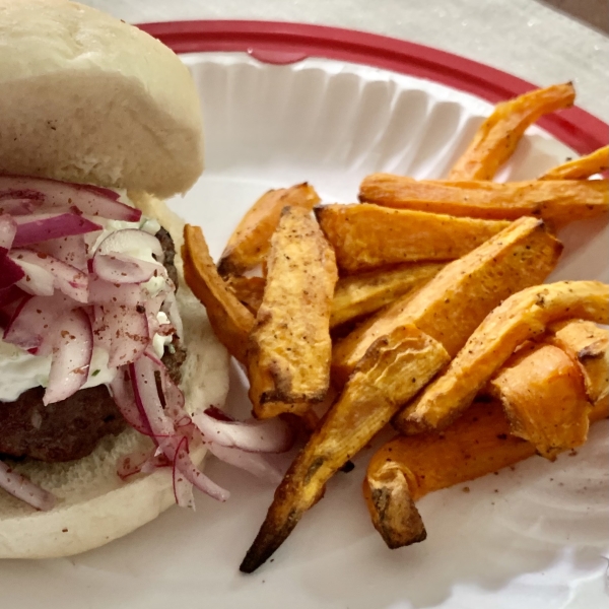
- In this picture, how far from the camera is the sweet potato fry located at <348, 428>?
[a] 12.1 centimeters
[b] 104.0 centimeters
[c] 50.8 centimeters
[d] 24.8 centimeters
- [d]
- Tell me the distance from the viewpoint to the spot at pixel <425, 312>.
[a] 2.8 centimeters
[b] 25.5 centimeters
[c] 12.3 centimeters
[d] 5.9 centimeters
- [b]
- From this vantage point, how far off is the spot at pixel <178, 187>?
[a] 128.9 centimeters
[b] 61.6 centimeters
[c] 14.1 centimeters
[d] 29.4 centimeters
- [d]
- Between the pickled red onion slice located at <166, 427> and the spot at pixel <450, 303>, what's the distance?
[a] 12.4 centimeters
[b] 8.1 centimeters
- [b]
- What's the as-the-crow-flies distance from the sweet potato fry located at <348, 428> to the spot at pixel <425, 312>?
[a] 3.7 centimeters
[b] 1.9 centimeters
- [a]
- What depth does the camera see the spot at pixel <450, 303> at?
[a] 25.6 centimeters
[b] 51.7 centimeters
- [a]
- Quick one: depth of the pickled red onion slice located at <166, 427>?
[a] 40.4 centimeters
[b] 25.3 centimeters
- [b]
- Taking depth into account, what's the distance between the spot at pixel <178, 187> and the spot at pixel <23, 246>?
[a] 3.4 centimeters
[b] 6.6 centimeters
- [b]
